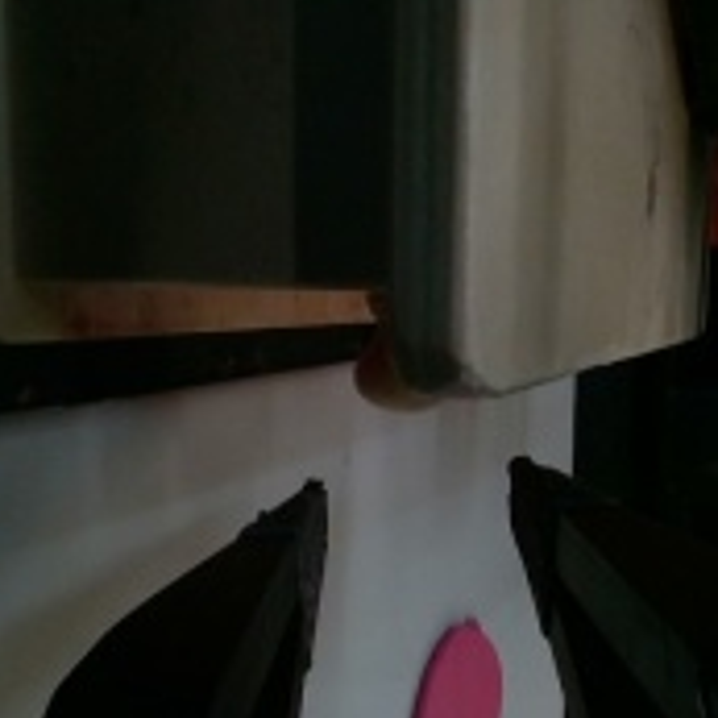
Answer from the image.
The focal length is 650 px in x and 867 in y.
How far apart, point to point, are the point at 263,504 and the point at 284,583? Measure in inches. 3.4 inches
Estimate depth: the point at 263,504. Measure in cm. 18.9 centimetres
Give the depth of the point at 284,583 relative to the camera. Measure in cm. 10.5 centimetres
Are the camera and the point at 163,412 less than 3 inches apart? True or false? false
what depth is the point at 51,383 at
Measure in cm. 14.3 centimetres
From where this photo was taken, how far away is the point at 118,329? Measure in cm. 15.0 centimetres
